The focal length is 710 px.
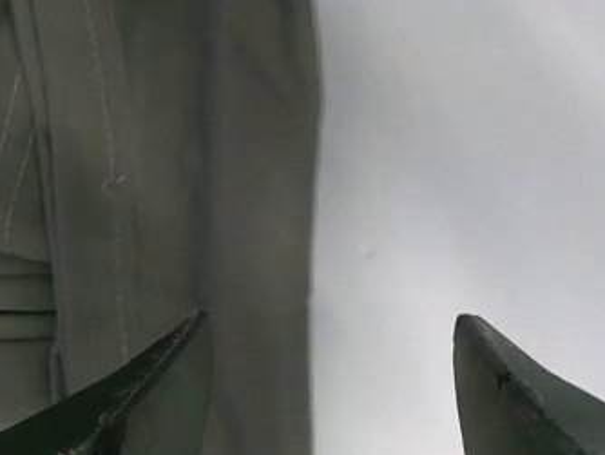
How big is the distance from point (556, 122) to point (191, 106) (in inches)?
4.39

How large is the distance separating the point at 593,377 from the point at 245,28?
0.511ft

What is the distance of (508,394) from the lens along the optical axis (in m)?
0.104

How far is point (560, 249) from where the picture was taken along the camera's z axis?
22.1 centimetres

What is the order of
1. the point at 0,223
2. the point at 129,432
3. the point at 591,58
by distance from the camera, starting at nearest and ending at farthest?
the point at 129,432, the point at 0,223, the point at 591,58

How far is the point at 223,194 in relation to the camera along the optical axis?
203 millimetres

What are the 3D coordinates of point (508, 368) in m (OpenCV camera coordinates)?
(0.033, 0.023, 0.111)

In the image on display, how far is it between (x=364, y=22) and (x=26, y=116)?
9.8cm

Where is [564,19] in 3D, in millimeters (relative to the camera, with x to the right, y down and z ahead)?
(80, -64, 215)

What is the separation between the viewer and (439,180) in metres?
0.215

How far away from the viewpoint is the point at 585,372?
22.6 centimetres

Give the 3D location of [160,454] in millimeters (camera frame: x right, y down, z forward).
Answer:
(-21, 34, 107)

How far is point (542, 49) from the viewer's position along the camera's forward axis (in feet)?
0.705

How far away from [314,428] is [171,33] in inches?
4.85

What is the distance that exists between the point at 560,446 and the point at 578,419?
0.034 ft

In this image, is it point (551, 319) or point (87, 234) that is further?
point (551, 319)

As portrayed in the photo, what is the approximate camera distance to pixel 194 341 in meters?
0.134

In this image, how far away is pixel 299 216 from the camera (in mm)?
209

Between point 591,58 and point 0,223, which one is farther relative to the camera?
point 591,58

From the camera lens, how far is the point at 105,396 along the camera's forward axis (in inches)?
4.00

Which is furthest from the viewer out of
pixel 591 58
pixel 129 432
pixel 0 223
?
pixel 591 58

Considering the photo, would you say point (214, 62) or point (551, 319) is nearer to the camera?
point (214, 62)
